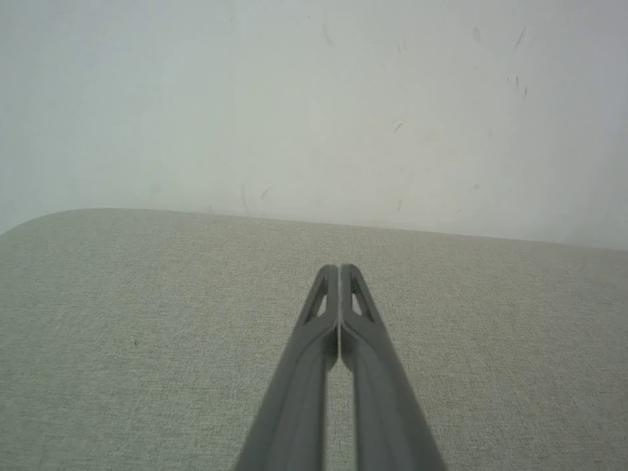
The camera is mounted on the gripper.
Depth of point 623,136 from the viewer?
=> 46.3 cm
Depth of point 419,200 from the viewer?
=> 54.1 cm
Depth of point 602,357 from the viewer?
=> 23.5 cm
